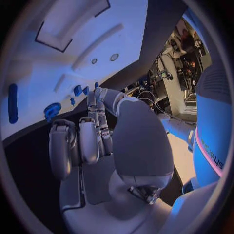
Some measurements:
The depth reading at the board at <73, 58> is 8.1 cm.
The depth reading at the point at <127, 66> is 22.5 cm.
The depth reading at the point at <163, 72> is 96.3 cm.
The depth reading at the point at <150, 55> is 20.5 cm.
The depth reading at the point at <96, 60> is 11.5 cm.
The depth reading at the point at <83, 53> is 8.4 cm.
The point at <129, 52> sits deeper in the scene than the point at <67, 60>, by 7.1 cm.
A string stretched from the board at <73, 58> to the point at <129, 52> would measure 14.4 cm.
